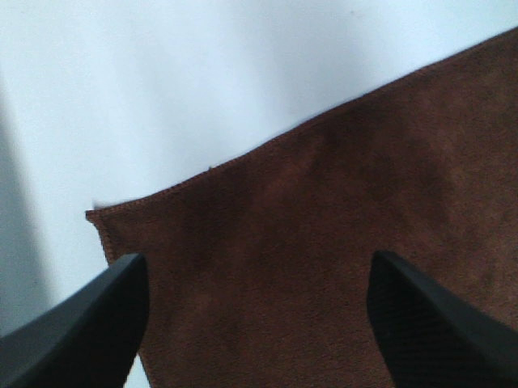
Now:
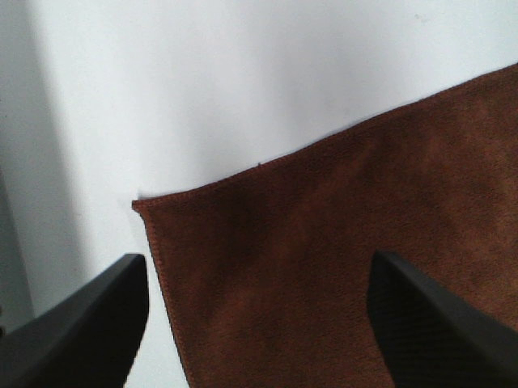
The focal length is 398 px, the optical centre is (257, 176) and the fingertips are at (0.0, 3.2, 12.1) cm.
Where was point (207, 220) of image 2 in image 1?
[161, 227]
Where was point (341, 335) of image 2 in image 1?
[300, 334]
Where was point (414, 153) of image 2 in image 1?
[360, 148]
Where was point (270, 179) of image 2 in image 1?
[221, 181]
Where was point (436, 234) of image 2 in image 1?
[388, 228]
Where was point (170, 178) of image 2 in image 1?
[123, 186]
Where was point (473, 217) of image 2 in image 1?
[423, 209]
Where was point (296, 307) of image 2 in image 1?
[254, 309]
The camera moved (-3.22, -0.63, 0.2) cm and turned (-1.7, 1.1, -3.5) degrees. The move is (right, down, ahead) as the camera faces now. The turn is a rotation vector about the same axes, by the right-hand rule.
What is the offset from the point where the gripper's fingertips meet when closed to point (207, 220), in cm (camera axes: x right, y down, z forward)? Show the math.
In image 1: (161, 227)
Lens distortion: small
Corrected for the turn = (161, 227) rotated by (1.7, -1.1, 3.5) degrees = (151, 209)
Shift in x = 151 − 207 = -56 px
Pixels from centre = 151 − 257 = -106 px
Depth = (focal length × move right − pixels from centre × move ahead) ÷ shift = (398 × (-3.22) − (-106) × 0.2) ÷ (-56) = (-1281.56 − (-21.2)) ÷ (-56) = -1260.36 ÷ (-56) = 22.5 cm
Right of the camera = (x − centre x) × depth ÷ focal length = (207 − 257) × 22.5 ÷ 398 = -2.8 cm
Down from the camera = (y − centre y) × depth ÷ focal length = (220 − 176) × 22.5 ÷ 398 = 2.5 cm
Offset = (right, down, depth) − fingertips = (-2.8, 2.5, 22.5) − (0.0, 3.2, 12.1) = (-2.8, -0.7, 10.4) cm
Between the fingers? no
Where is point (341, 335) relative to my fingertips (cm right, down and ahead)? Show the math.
In image 1: (300, 334)
Lens distortion: small
Corrected for the turn = (300, 334) rotated by (1.7, -1.1, 3.5) degrees = (283, 322)
Shift in x = 283 − 341 = -58 px
Pixels from centre = 283 − 257 = 26 px
Depth = (focal length × move right − pixels from centre × move ahead) ÷ shift = (398 × (-3.22) − 26 × 0.2) ÷ (-58) = (-1281.56 − 5.2) ÷ (-58) = -1286.76 ÷ (-58) = 22.2 cm
Right of the camera = (x − centre x) × depth ÷ focal length = (341 − 257) × 22.2 ÷ 398 = 4.7 cm
Down from the camera = (y − centre y) × depth ÷ focal length = (335 − 176) × 22.2 ÷ 398 = 8.9 cm
Offset = (right, down, depth) − fingertips = (4.7, 8.9, 22.2) − (0.0, 3.2, 12.1) = (4.7, 5.7, 10.1) cm
Between the fingers? no
